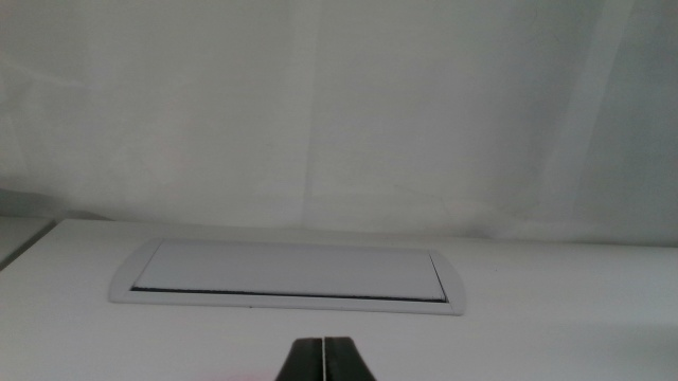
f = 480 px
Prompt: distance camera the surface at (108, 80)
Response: 50.1cm

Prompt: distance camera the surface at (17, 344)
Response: 36.7cm

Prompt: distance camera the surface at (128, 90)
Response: 50.6cm

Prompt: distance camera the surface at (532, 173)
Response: 56.4cm

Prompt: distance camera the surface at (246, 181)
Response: 55.5cm

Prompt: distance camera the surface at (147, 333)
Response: 38.9cm

